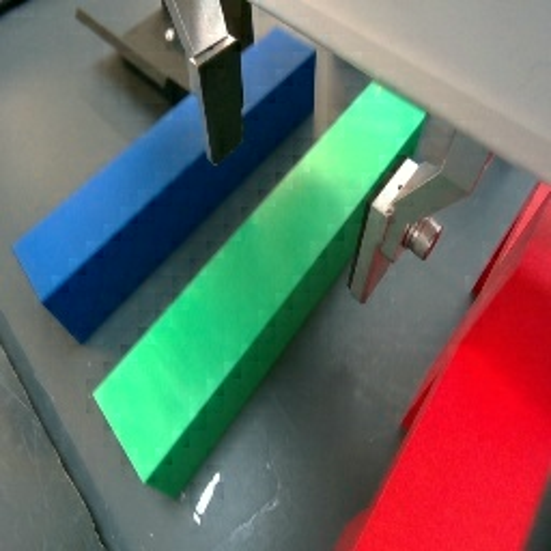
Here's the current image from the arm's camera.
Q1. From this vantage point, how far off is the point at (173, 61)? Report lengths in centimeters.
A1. Close to 28 cm.

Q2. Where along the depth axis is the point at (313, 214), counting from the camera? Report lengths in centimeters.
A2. The point at (313, 214) sits about 17 cm away.

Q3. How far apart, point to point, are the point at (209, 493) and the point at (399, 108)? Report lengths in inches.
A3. 7 in

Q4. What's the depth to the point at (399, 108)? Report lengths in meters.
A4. The point at (399, 108) sits about 0.20 m away.

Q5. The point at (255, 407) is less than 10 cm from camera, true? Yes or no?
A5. No

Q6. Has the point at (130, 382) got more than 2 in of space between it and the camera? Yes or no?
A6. Yes

